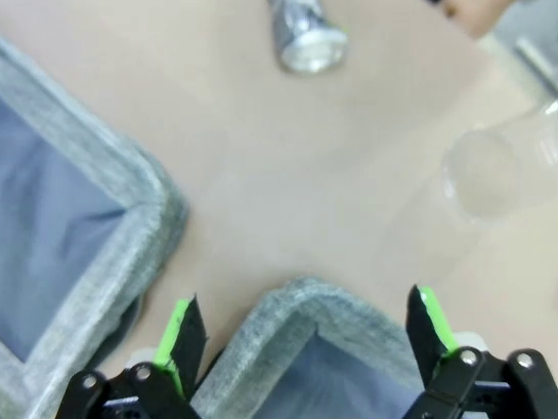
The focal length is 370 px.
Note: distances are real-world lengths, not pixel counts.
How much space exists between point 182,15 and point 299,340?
27.4 cm

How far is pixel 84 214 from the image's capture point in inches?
9.82

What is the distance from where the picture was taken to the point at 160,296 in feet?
0.833

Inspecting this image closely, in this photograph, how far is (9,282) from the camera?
0.236m

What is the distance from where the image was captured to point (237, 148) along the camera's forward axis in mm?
275

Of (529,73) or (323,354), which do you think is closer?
(323,354)

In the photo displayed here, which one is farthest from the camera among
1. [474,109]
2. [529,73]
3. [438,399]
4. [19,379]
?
[529,73]

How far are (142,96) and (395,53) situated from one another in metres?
0.217

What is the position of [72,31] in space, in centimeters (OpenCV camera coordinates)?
(-18.4, -15.6, 26.9)

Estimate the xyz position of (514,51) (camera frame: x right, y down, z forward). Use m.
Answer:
(1.014, -0.682, 1.291)

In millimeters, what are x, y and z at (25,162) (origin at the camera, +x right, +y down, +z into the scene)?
(-201, -36, 247)

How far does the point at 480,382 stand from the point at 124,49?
1.044 ft

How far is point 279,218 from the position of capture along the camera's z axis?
0.272 m

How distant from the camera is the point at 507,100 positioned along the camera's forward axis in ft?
1.026

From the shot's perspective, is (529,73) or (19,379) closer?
(19,379)

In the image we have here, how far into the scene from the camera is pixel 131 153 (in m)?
0.188

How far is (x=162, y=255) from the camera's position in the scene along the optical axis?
9.06 inches

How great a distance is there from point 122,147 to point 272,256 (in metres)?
0.132

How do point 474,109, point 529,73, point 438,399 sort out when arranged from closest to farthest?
1. point 438,399
2. point 474,109
3. point 529,73

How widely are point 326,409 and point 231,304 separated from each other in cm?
10.6

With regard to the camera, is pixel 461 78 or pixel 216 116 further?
pixel 461 78

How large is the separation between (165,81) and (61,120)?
8.7 cm

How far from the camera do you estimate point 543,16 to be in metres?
1.265
